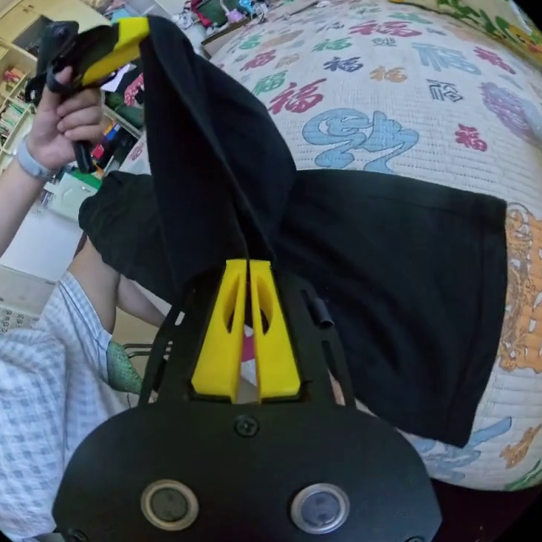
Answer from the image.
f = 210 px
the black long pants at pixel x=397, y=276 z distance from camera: 185 mm
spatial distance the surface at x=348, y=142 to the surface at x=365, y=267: 190 mm
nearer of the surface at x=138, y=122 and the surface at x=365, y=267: the surface at x=365, y=267
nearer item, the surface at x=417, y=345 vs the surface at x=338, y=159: the surface at x=417, y=345
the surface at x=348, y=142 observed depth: 255 mm
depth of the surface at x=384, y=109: 244 mm
